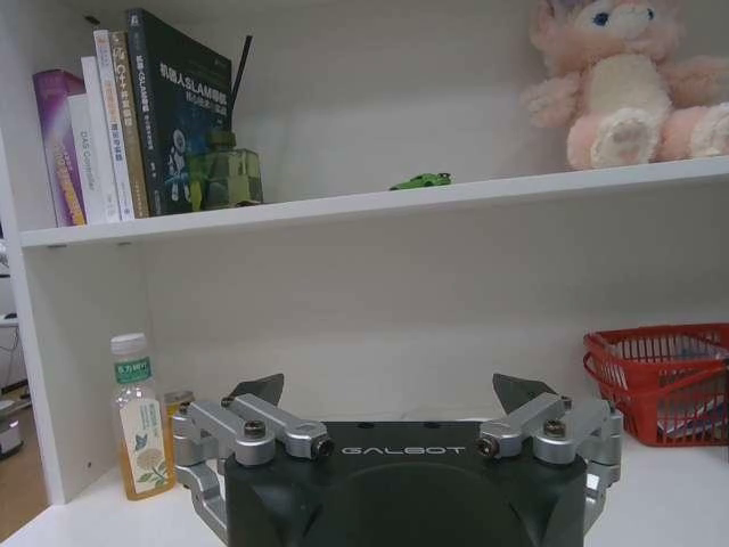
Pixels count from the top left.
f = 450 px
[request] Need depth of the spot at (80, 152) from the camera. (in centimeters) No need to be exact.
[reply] 57 cm
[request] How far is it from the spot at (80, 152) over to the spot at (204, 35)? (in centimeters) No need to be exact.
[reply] 29 cm
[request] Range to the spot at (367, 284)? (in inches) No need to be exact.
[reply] 29 in
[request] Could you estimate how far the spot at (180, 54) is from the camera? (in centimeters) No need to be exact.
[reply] 61 cm
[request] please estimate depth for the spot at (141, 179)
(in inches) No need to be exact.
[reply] 22 in
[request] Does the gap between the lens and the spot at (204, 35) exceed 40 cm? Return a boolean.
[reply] true
